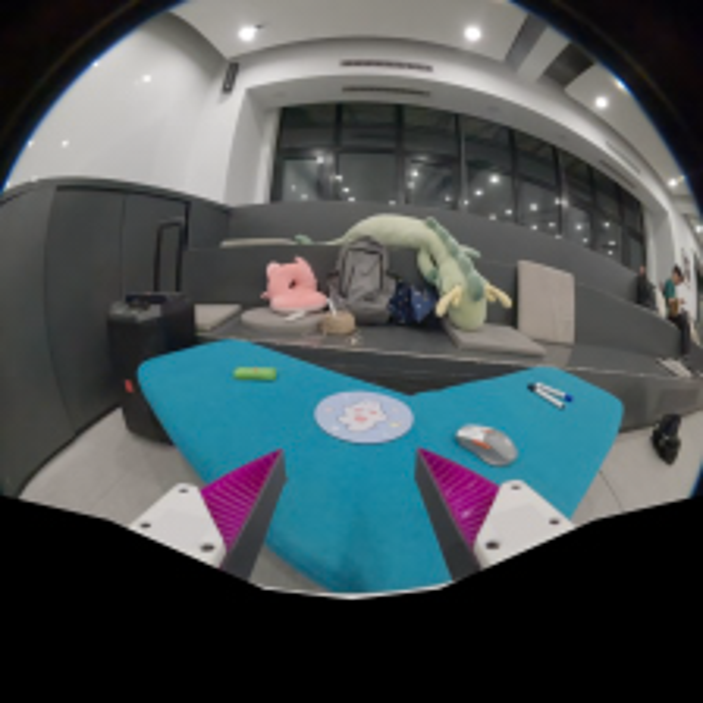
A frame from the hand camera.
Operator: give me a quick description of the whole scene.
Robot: a gripper with purple ribbed fingers is held over a blue table with a few small items on it. behind it are grey tiered seats with plush toys, a backpack and cushions, and a black suitcase stands to the left. dark windows run along the back wall.
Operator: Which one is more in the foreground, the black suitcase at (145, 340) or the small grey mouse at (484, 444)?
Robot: small grey mouse
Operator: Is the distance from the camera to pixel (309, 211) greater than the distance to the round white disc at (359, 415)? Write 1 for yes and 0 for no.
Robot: 1
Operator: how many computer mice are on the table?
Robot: there is one computer mouse on the table.
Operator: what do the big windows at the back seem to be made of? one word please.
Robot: glass
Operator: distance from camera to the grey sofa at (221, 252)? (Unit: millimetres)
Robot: 1487
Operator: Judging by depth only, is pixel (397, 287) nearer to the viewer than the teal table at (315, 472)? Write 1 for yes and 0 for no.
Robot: 0
